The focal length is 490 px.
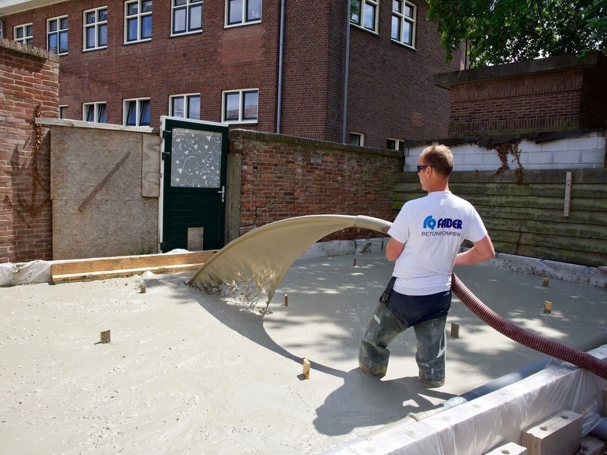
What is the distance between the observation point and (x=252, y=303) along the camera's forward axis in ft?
20.9

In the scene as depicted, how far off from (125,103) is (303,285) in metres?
14.8

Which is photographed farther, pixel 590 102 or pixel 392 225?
pixel 590 102

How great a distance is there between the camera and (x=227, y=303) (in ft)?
21.0

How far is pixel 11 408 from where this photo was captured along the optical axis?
135 inches

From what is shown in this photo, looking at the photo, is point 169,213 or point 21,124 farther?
point 169,213

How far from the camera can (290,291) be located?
7411 millimetres

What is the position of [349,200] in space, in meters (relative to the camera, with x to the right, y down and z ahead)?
(1.10, -0.64, 11.57)

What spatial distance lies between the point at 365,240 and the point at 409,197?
1663 mm

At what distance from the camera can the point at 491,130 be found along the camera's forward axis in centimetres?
1294

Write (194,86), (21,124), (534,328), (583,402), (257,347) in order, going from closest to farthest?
(583,402)
(257,347)
(534,328)
(21,124)
(194,86)

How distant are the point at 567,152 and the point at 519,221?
163cm

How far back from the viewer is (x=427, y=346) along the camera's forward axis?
381 centimetres

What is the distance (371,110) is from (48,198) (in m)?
11.9

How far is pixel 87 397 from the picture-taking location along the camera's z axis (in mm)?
3615

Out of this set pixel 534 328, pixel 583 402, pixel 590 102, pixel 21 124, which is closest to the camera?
pixel 583 402

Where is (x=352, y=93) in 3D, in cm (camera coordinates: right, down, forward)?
(163, -445, 1616)

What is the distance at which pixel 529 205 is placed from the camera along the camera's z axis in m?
9.86

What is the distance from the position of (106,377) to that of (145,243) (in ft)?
16.3

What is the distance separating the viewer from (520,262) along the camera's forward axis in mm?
9799

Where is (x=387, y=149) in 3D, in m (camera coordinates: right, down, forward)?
(2.09, -1.92, 12.05)

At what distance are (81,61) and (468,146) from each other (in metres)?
16.8

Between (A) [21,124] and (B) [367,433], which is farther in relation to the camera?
(A) [21,124]
